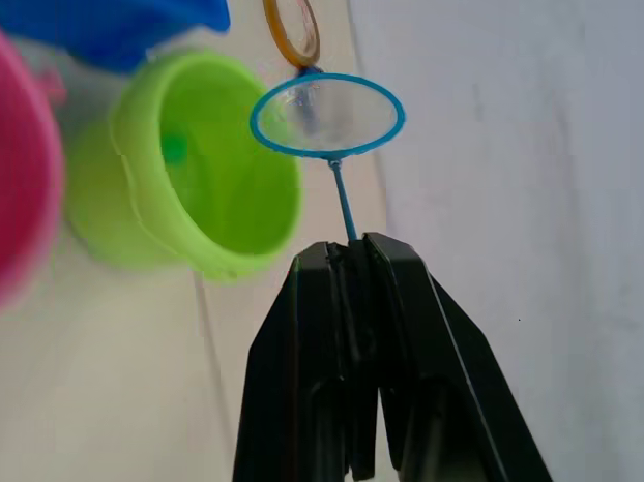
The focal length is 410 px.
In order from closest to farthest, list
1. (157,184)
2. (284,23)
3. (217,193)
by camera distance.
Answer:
(157,184) → (217,193) → (284,23)

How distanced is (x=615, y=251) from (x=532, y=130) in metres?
0.194

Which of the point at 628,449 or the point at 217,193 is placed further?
the point at 628,449

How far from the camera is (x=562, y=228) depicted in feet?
1.844

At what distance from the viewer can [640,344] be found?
542 millimetres

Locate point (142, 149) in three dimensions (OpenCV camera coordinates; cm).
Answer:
(-7.9, -4.0, 17.6)

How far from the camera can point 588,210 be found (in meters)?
0.544

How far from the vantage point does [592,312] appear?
0.561m

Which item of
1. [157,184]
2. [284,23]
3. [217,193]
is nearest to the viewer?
[157,184]

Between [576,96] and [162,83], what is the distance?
1.801 feet

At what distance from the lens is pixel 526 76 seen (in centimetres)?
55.5

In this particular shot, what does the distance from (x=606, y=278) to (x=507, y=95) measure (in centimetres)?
28.3

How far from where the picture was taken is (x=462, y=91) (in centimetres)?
59.7

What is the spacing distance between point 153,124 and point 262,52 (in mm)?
288

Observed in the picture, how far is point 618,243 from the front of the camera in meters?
0.534

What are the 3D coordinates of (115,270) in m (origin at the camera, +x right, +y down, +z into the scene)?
(-0.122, 0.017, 0.238)

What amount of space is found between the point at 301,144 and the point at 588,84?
0.512 m

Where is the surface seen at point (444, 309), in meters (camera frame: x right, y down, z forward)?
(0.019, 0.011, 0.065)

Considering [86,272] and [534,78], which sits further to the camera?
[534,78]

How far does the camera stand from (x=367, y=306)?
0.236 feet

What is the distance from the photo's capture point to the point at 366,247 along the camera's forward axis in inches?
3.39

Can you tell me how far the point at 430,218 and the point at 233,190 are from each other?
0.432 metres

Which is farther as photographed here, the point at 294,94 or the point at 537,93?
the point at 537,93
